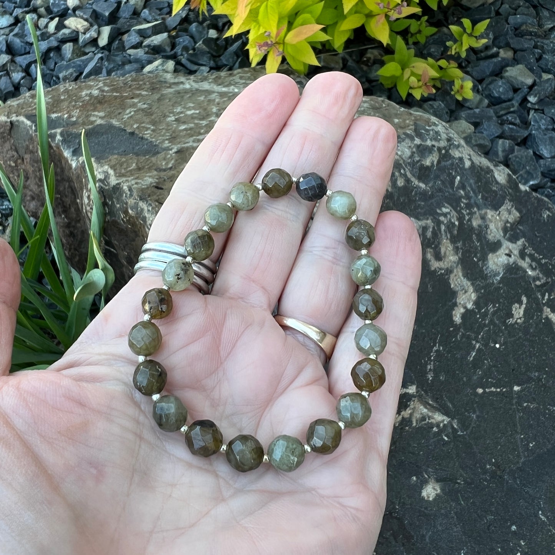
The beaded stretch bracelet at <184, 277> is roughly 5.7 cm across.
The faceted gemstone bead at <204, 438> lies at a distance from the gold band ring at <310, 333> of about 3.8 cm.
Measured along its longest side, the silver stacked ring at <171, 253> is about 1.9 cm.
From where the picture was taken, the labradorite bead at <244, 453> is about 18.4 cm away.
